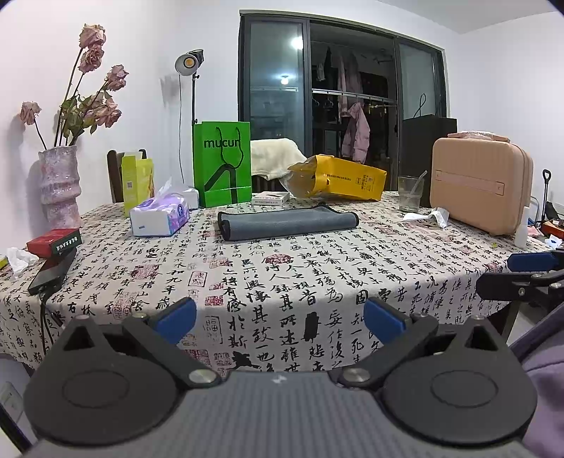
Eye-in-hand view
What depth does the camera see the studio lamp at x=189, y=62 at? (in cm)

157.2cm

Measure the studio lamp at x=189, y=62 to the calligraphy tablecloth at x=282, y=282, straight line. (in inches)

76.6in

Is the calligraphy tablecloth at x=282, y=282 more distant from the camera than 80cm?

no

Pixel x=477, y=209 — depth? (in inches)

20.9in

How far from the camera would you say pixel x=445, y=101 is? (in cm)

230.8cm

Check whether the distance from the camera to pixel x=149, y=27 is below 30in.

no

